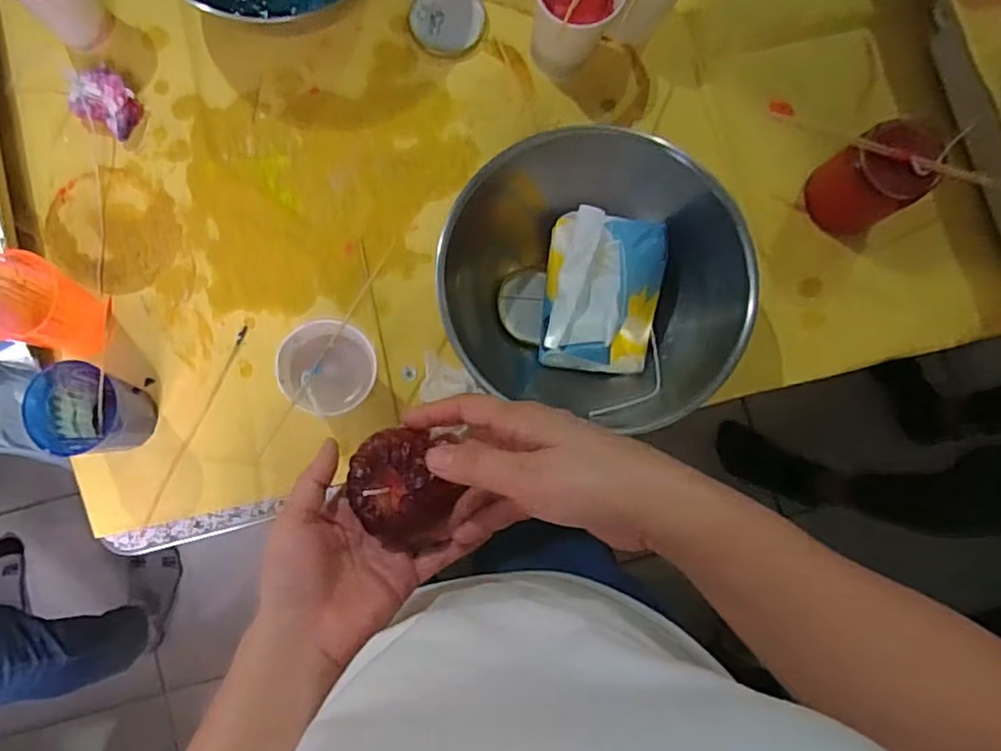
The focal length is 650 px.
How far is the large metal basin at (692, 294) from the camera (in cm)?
53.9
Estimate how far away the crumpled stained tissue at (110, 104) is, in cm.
58.8
